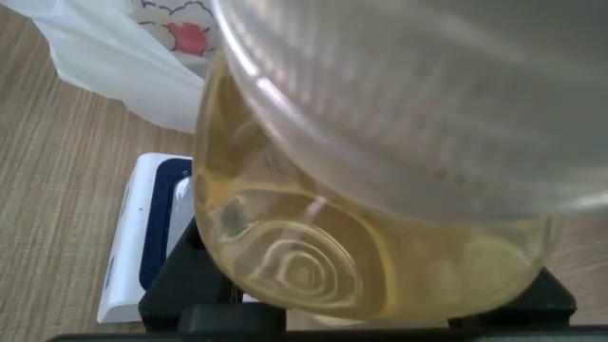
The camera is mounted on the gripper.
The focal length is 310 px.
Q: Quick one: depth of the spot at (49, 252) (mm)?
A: Roughly 191 millimeters
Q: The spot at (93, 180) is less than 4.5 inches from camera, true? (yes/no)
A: No
